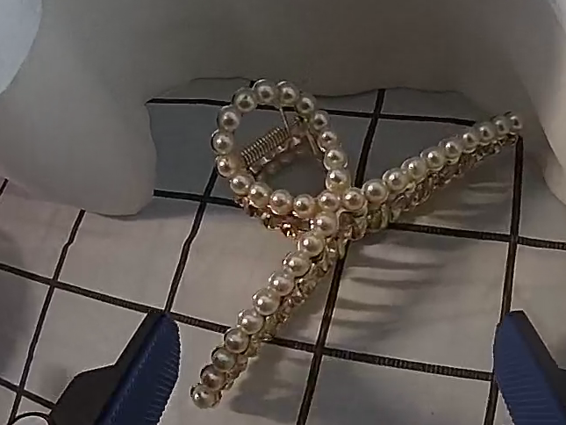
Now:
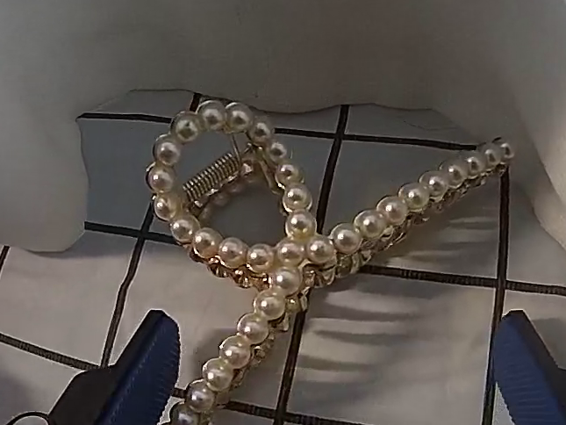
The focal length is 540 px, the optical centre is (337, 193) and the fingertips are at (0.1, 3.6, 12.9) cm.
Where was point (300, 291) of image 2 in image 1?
[337, 235]
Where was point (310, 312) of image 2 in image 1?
[347, 261]
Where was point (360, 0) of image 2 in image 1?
out of view
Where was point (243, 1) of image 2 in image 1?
[291, 0]
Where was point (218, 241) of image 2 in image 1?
[269, 192]
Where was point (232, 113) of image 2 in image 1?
[282, 89]
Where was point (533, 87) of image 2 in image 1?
[534, 71]
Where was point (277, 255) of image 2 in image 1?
[318, 203]
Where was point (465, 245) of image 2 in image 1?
[483, 206]
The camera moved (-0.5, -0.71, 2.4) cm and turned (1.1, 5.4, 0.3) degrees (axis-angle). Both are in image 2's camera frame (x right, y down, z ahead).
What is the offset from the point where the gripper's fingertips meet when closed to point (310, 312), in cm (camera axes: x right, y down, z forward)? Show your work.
In image 1: (347, 261)
Lens distortion: small
With the camera's turn undone = (347, 261) rotated by (-1.1, -5.4, -0.3) degrees = (296, 272)
Parallax in y = 272 - 312 = -40 px
Pixels from centre = 272 - 193 = 79 px
Depth = (focal length * move down - pixels from centre * move ahead) / parallax = (540 * (-0.71) - 79 * 2.4) / (-40) = (-383.4 - 189.6) / (-40) = -573 / (-40) = 14.3 cm
Right of the camera = (x - centre x) * depth / focal length = (310 - 337) * 14.3 / 540 = -0.7 cm
Down from the camera = (y - centre y) * depth / focal length = (312 - 193) * 14.3 / 540 = 3.2 cm
From the fingertips = (right, down, depth) - fingertips = (-0.7, 3.2, 14.3) - (0.1, 3.6, 12.9) = (-0.8, -0.4, 1.4) cm
Would the fingertips close on that exact spot? maybe
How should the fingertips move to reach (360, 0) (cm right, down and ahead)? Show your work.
In image 1: out of view, so can't triangulate
Estimated depth: about 11.2 cm
Right of the camera: about 0.5 cm
Down from the camera: about -4.2 cm
From the fingertips = (right, down, depth) - fingertips = (0.5, -4.2, 11.2) - (0.1, 3.6, 12.9) = (0.4, -7.8, -1.7) cm
Would the fingertips close on that exact spot? no
